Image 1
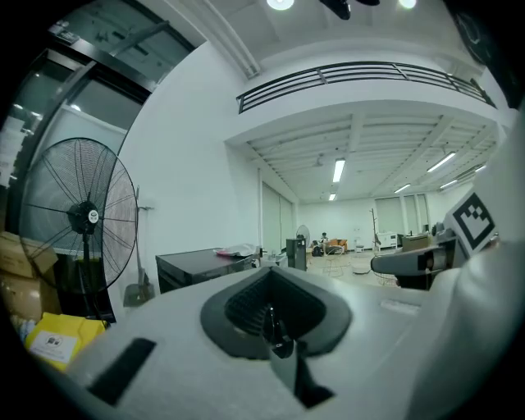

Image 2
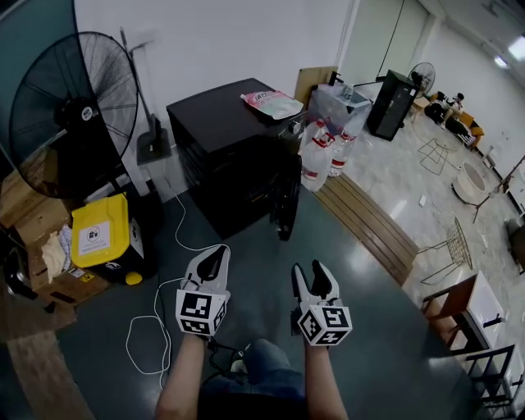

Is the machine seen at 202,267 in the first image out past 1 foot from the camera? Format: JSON {"result": true}
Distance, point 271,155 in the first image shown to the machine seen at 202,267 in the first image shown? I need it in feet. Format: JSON {"result_ft": 8.3}
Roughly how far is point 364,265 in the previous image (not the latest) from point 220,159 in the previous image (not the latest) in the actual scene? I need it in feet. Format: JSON {"result_ft": 13.3}
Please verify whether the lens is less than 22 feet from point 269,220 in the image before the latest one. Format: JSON {"result": true}
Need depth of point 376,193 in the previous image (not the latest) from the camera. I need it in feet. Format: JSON {"result_ft": 15.2}
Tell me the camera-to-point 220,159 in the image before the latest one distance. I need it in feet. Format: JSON {"result_ft": 5.4}
